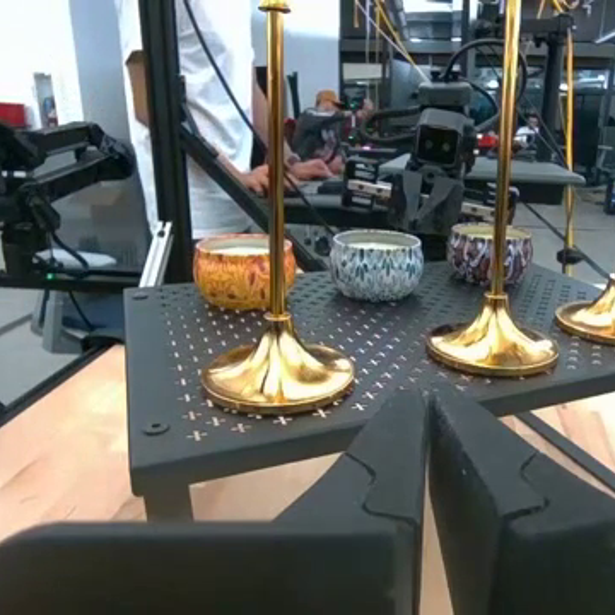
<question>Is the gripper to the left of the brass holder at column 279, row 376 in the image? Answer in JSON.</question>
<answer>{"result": false}</answer>
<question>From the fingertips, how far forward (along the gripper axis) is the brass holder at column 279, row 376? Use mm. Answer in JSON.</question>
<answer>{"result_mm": 107}</answer>
